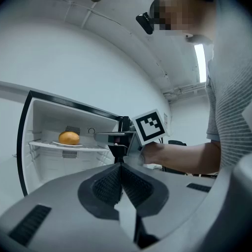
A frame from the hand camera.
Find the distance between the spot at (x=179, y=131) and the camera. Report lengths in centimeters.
I'd say 273 centimeters.

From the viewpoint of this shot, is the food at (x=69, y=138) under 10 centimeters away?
no

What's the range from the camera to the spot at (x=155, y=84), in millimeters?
Maybe 2204 millimeters.

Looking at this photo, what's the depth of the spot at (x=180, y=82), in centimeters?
Around 194 centimeters.

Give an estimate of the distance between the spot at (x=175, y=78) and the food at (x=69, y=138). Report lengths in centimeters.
Around 282 centimeters, point to point.

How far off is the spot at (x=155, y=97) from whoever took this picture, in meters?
Estimated at 2.06 meters.

